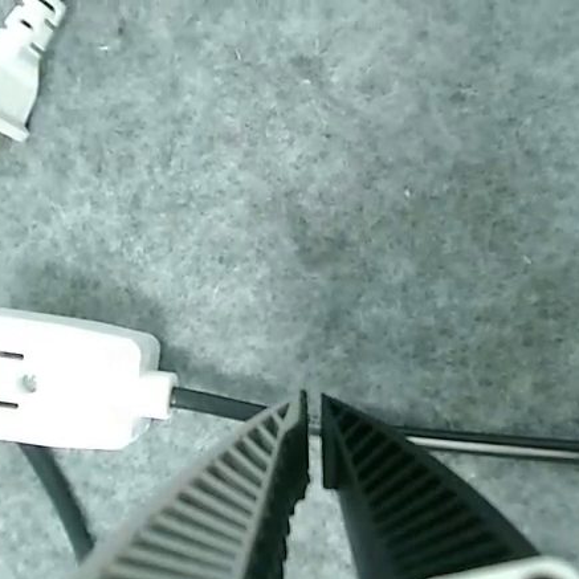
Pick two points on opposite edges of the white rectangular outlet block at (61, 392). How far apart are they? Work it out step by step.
Real size ≈ 3.1 cm
Endpoints: (54, 446), (71, 318)
Apparent size = √((71 − 54)² + (446 − 318)²) = 129 px
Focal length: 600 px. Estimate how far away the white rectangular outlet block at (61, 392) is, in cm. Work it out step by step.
Distance = focal length × real size ÷ apparent size = 600 × 3.1 ÷ 129 = 14.4 cm
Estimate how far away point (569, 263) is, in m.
0.136
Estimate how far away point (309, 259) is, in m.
0.149
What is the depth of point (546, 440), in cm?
13.7
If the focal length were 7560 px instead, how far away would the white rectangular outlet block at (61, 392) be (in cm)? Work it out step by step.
Distance = focal length × real size ÷ apparent size = 7560 × 3.1 ÷ 129 = 181.7 cm
